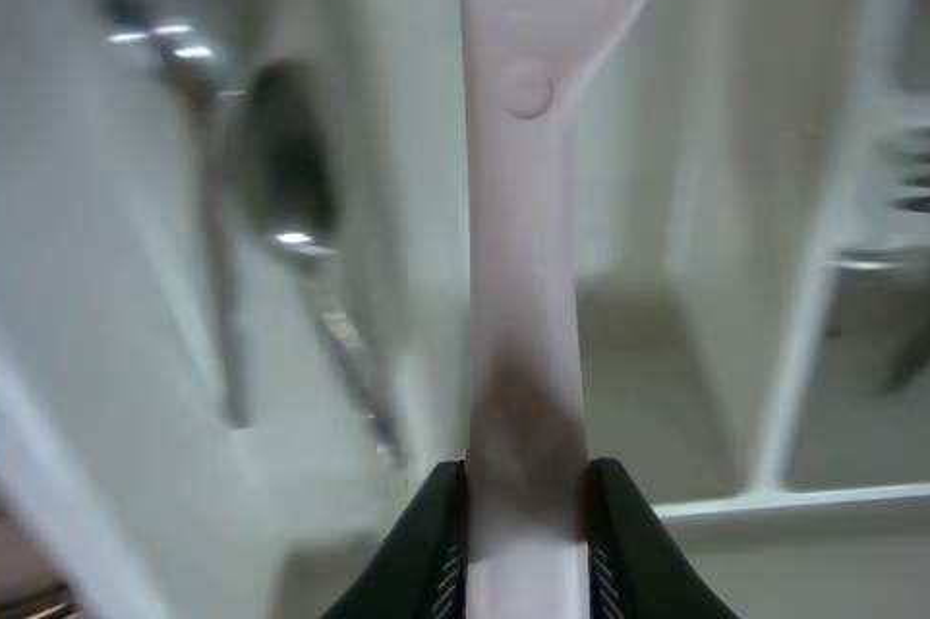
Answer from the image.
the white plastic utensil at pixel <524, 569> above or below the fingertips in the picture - below
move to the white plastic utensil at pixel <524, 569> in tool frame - left: 0.0 centimeters, down: 0.3 centimeters, back: 1.1 centimeters
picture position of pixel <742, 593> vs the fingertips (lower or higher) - lower
